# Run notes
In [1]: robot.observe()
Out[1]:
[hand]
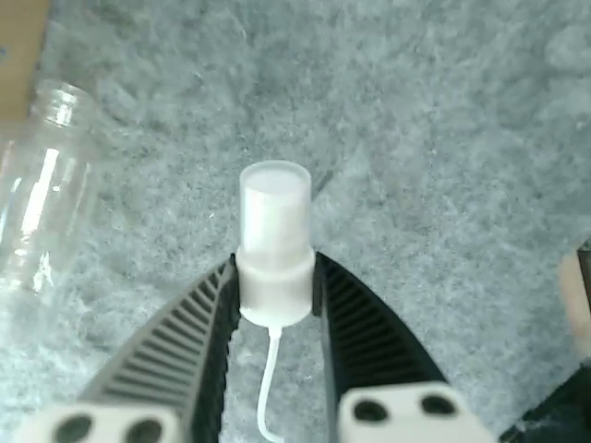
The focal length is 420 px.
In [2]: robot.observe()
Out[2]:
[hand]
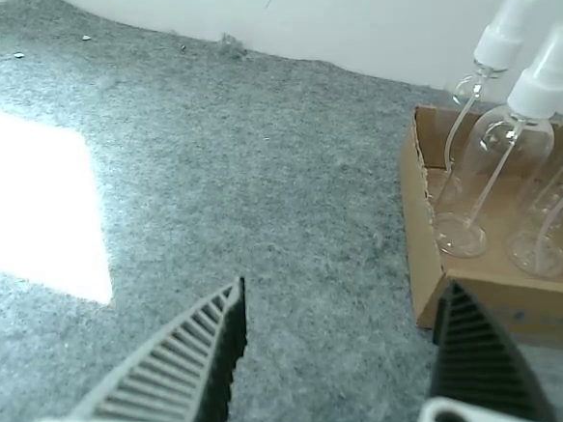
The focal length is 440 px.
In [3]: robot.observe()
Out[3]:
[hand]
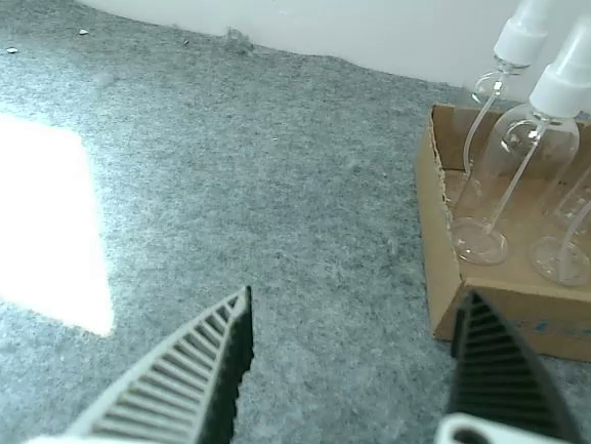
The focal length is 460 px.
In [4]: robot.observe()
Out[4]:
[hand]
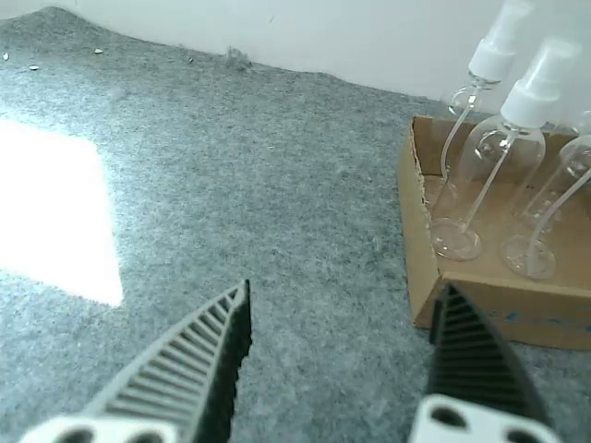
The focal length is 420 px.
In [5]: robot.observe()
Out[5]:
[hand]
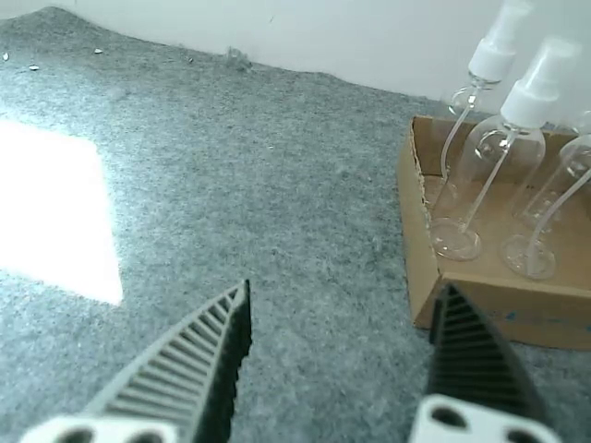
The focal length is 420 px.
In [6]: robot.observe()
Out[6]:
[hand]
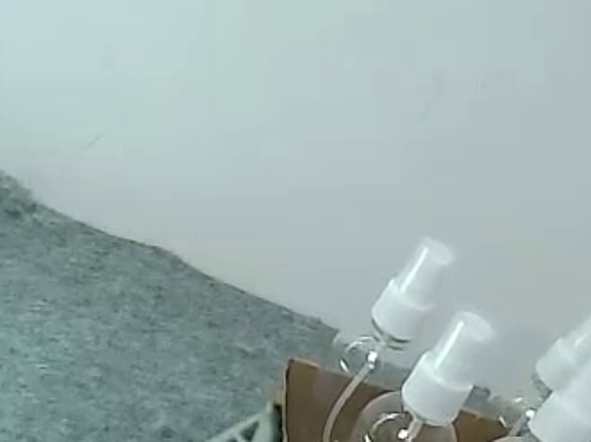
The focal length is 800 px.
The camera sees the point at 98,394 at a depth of 40.0 centimeters.
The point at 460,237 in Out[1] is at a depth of 20.5 centimeters.
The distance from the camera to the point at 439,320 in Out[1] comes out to 21.5 centimeters.
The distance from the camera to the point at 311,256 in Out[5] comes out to 28.5 centimeters.
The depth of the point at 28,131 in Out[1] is 18.9 centimeters.
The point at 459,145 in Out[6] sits 48.9 centimeters from the camera.
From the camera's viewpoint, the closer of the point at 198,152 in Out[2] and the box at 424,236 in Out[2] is the box at 424,236 in Out[2].
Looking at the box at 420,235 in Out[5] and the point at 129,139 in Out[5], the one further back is the point at 129,139 in Out[5].
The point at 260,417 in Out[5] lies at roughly 20.9 centimeters from the camera.
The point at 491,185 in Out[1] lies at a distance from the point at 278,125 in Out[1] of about 10.5 centimeters.
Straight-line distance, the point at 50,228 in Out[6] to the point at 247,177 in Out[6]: 12.6 centimeters.
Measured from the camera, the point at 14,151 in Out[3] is 33.6 centimeters away.
